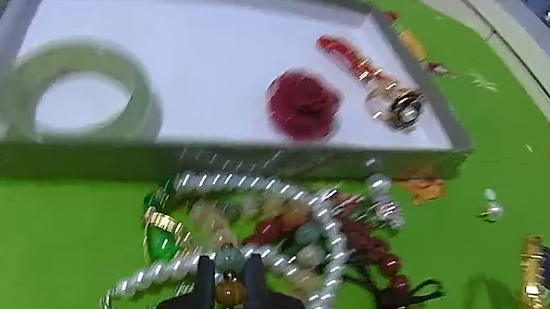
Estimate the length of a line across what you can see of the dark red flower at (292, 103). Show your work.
Real size ≈ 4.1 cm
Opposite edges: (267, 95), (334, 117)
Size in pixels = √((334 − 267)² + (117 − 95)²) = 71 px
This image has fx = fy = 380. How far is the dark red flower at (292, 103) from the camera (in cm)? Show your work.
Distance = focal length × real size ÷ size in pixels = 380 × 4.1 ÷ 71 = 21.9 cm
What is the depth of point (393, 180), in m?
0.216
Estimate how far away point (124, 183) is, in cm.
16.7
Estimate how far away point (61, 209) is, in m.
0.152
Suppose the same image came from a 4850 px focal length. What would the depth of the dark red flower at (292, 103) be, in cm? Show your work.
Distance = focal length × real size ÷ size in pixels = 4850 × 4.1 ÷ 71 = 280.1 cm
